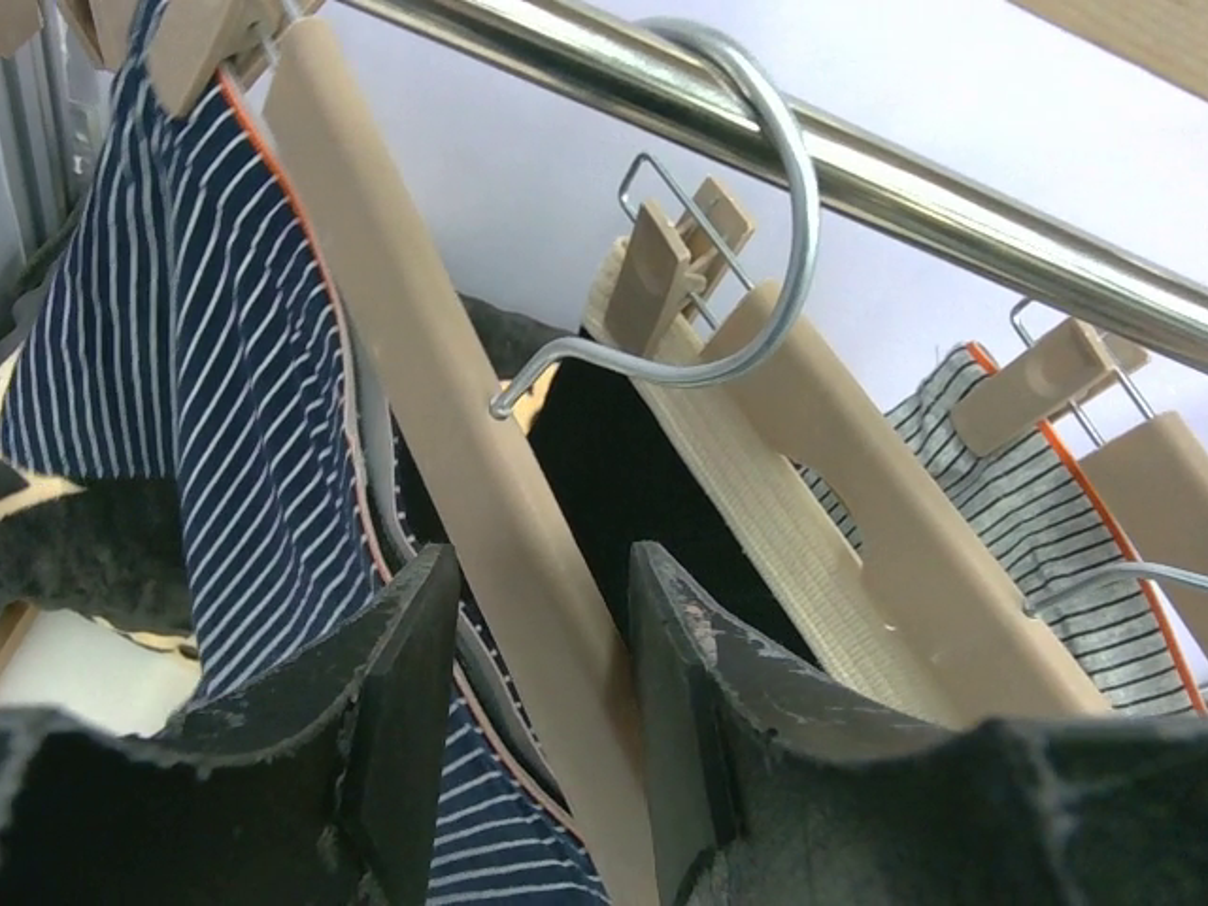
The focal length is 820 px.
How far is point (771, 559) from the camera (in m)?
0.191
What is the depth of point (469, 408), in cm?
14.0
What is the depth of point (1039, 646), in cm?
16.5
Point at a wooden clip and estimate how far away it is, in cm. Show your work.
Pixel: (1071, 363)
Edge pixels: (1025, 352), (1062, 409)
Apparent size = sqrt((1062 - 1025)^2 + (409 - 352)^2) = 68 px
Real size: about 2.1 cm
Distance from the camera = focal length * real size / apparent size = 820 * 2.1 / 68 = 25.3 cm
